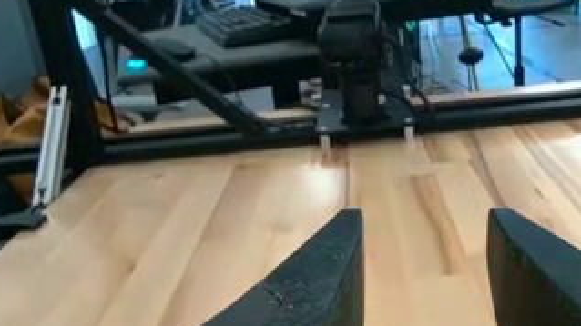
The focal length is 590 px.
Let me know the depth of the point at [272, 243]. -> about 0.539 meters
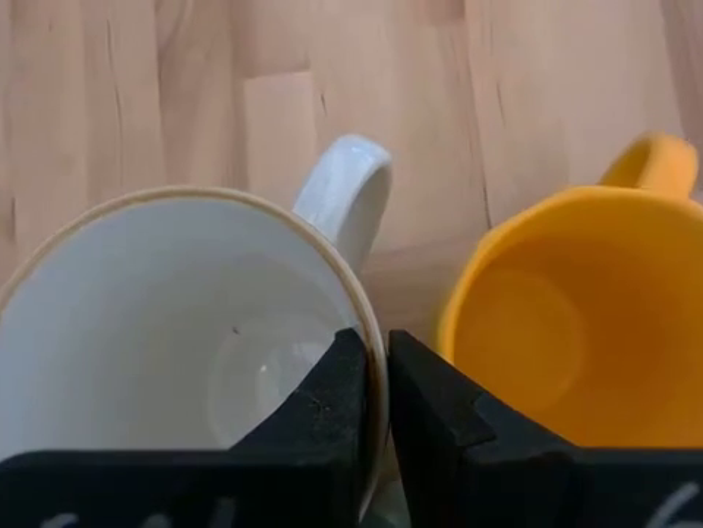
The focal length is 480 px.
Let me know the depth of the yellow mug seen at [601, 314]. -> about 0.191 meters
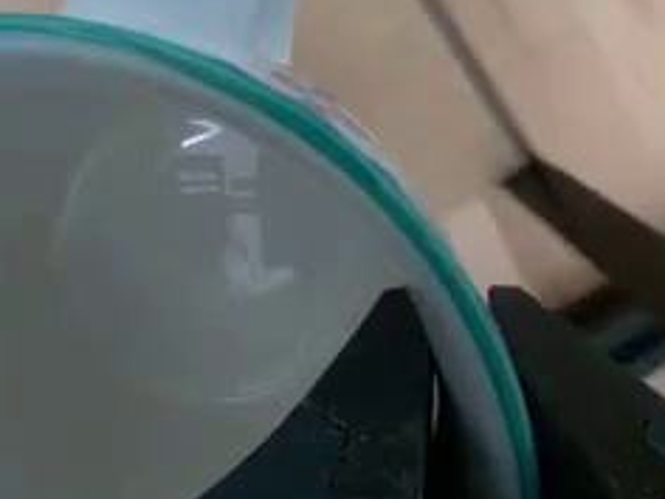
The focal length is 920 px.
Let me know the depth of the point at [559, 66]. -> about 0.234 meters
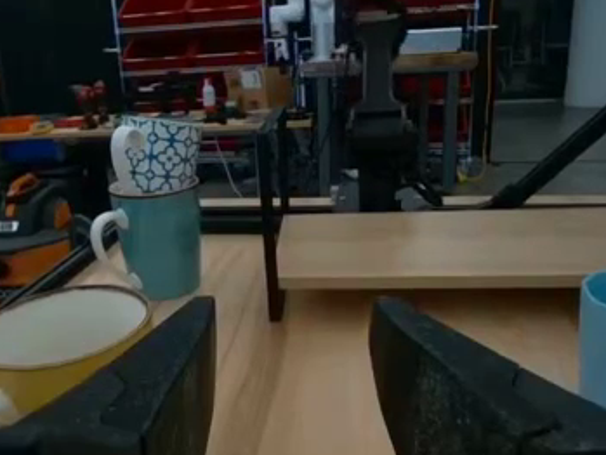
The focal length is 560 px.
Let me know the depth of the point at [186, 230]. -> about 0.557 meters
